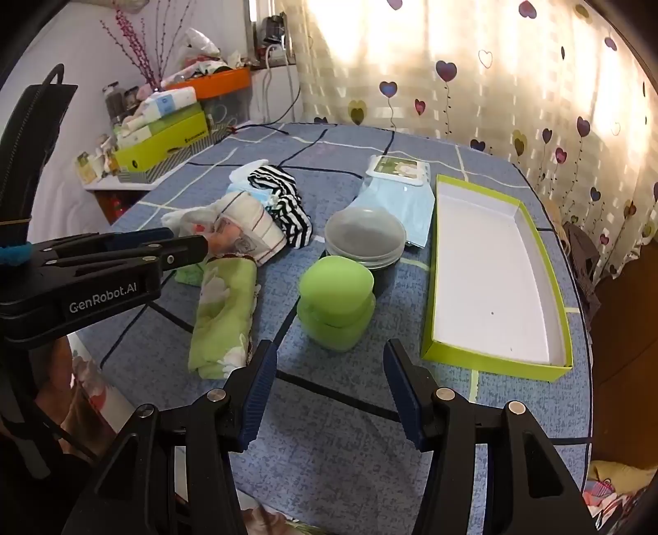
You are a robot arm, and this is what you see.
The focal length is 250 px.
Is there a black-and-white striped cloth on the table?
Yes, a black-and-white striped cloth is on the table.
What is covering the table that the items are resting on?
A blue patterned tablecloth with lines
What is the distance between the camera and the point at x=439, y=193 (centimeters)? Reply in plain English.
As far as I can tell, the point at x=439, y=193 is 34.8 cm from the camera.
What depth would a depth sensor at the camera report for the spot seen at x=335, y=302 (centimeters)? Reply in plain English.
Measured from the camera, the spot seen at x=335, y=302 is 16.3 cm away.
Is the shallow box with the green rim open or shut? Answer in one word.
Open
